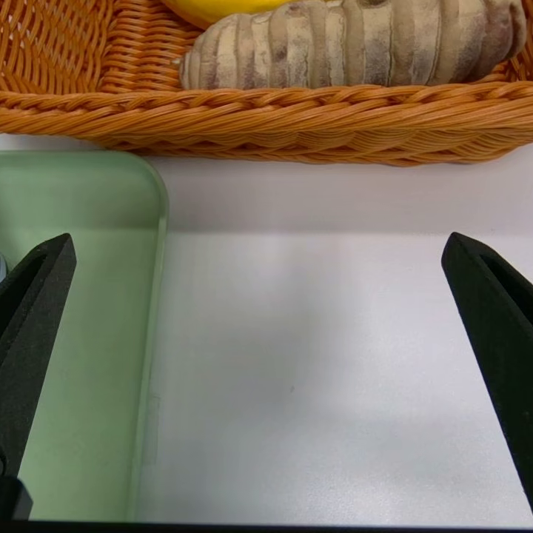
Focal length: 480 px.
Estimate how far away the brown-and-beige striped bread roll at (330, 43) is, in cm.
20.4
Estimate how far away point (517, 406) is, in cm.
8.6
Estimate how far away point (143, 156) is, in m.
0.280
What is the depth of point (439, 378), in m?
0.223
